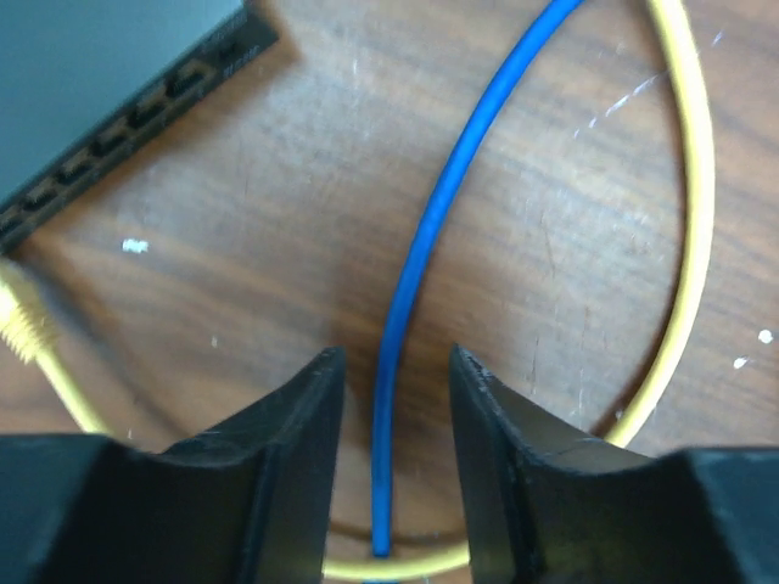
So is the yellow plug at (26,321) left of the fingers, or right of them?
Left.
